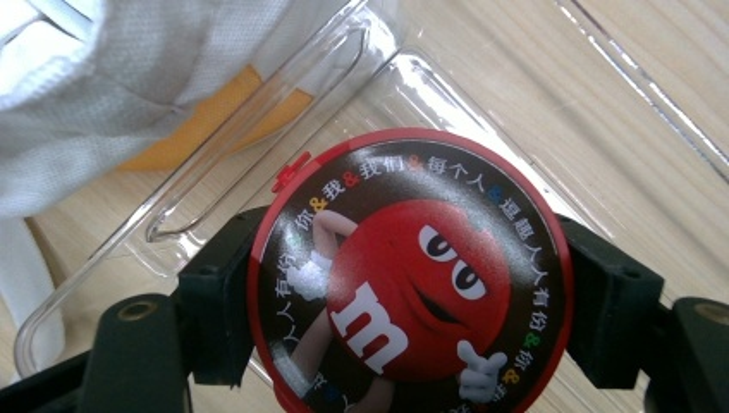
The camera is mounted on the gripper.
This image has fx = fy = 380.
Find the round red tin and give the pixel. Write n/a for anything that's not in the picture.
=> (411, 272)
Looking at this photo, what's the depth of pixel (525, 64)? Round it. Don't use digits.
=> Seventeen centimetres
Camera-to-pixel (535, 386) range? Round it. Don't use digits.
=> Seven centimetres
